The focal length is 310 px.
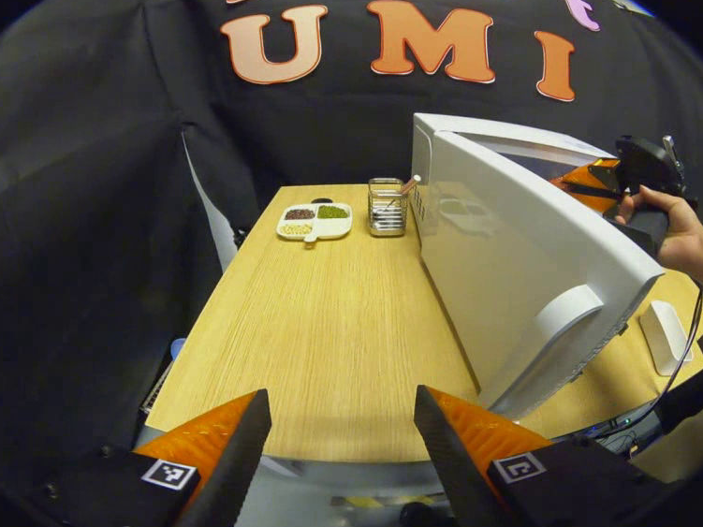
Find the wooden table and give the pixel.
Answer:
[314,339]

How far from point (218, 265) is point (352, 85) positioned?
89.2 cm

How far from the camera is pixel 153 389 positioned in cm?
73.3

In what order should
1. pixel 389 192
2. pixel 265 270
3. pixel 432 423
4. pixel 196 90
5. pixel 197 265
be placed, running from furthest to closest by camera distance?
pixel 197 265, pixel 196 90, pixel 389 192, pixel 265 270, pixel 432 423

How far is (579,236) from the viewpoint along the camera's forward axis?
0.458 ft

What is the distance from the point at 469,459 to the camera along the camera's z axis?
7.4 centimetres

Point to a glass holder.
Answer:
[388, 207]

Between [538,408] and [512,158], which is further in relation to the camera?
[512,158]

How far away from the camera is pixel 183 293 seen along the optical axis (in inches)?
35.69

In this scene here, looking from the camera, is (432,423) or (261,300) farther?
(261,300)

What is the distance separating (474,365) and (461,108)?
757 mm

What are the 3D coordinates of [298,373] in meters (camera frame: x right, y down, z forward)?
(-0.060, 0.145, 0.319)

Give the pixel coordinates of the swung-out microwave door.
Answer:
(529, 255)

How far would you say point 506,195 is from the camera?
0.222 meters

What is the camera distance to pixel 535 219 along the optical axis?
186 millimetres

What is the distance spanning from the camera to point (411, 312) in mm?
412

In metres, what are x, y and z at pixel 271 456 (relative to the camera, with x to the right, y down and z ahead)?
(-0.075, 0.216, 0.229)

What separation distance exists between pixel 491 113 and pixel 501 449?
90.1 centimetres

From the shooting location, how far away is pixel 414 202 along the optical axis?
1.859 feet

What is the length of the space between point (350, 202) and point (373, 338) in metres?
0.470
